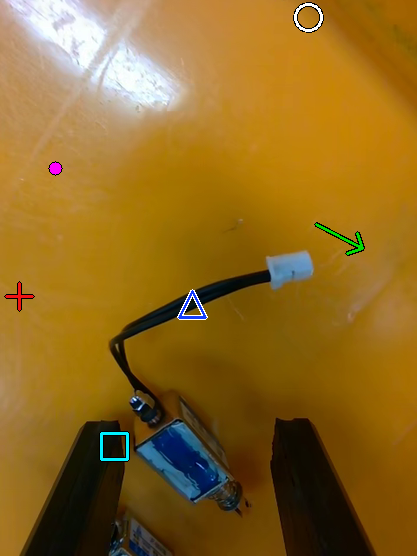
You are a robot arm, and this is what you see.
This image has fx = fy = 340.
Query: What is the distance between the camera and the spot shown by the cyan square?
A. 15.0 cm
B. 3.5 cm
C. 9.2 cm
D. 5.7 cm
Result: C.
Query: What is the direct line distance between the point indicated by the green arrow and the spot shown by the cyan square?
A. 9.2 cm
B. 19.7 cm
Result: A.
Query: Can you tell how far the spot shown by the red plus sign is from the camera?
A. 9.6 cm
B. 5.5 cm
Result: A.
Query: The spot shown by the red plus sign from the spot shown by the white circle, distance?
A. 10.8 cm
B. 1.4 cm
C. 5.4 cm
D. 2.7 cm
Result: A.
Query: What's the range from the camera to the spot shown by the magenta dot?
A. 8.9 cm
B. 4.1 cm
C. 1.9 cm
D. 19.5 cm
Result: A.
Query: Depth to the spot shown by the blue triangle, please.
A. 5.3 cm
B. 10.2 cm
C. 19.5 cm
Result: B.
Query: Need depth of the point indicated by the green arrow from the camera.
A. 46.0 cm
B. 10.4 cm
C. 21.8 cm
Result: B.
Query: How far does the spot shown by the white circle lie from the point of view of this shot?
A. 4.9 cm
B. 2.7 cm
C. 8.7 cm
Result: C.
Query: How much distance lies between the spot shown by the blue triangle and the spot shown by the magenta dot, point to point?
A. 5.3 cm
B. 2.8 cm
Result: A.
